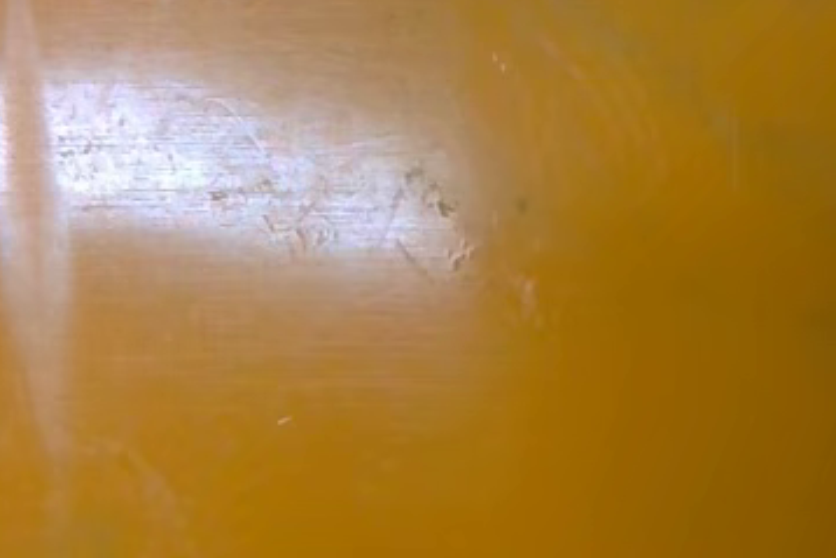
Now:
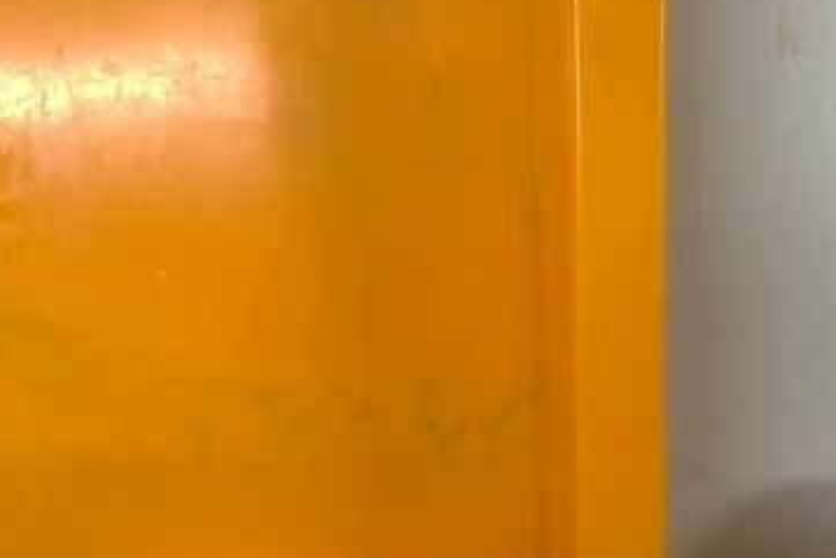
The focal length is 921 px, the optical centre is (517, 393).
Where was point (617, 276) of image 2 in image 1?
out of view
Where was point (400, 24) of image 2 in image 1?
out of view
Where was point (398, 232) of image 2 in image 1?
out of view
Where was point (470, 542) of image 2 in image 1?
out of view
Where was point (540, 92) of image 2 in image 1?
out of view
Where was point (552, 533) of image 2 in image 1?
out of view
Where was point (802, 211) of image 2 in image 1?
out of view
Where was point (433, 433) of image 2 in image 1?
out of view
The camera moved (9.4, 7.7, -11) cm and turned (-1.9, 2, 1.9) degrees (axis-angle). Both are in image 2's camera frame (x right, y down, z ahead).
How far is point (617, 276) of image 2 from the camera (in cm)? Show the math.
In image 1: out of view, so can't triangulate
Depth ≈ 15.5 cm
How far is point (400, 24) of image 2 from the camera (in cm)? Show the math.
In image 1: out of view, so can't triangulate
Depth ≈ 20.6 cm
